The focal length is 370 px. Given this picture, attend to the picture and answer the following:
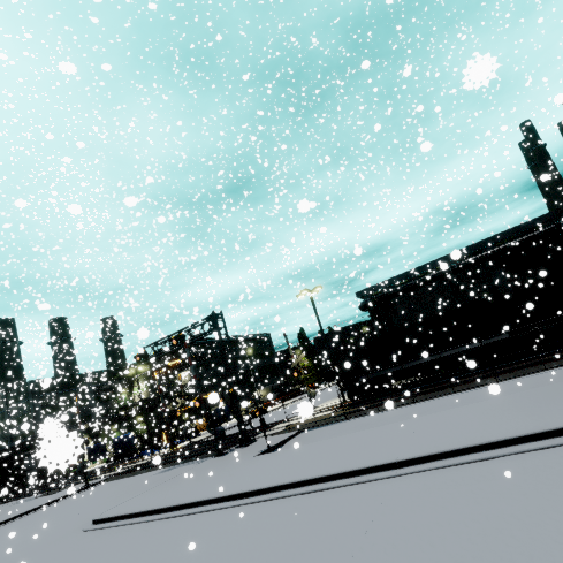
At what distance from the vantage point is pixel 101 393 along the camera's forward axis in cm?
6609

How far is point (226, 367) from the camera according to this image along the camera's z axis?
24863 millimetres

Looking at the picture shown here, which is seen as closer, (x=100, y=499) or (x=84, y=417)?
(x=100, y=499)

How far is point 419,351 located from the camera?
2369cm

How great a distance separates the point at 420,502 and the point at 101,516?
1458 cm

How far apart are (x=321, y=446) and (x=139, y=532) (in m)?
7.10

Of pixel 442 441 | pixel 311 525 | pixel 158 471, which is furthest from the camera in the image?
pixel 158 471

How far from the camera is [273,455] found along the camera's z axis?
16.8 m

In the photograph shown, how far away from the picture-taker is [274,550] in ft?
24.6

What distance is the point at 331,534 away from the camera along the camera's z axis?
24.0ft

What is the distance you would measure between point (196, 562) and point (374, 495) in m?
4.33

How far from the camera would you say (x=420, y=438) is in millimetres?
11177

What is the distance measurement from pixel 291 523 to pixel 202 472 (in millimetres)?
11607

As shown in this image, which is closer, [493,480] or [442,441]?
[493,480]

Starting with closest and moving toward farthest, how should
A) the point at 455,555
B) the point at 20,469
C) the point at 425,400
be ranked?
the point at 455,555 → the point at 425,400 → the point at 20,469

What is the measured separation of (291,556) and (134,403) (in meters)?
65.2

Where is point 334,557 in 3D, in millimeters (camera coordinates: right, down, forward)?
(967, 4933, 6357)

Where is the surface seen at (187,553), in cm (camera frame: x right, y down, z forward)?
(-227, 672, 910)

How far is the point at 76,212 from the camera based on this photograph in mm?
3338

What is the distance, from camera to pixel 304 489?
10.6m

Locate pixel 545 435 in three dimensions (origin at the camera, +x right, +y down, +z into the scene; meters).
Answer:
(6.23, 3.66, 8.09)

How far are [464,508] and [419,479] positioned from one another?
2223mm

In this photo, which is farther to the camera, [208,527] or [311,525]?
[208,527]
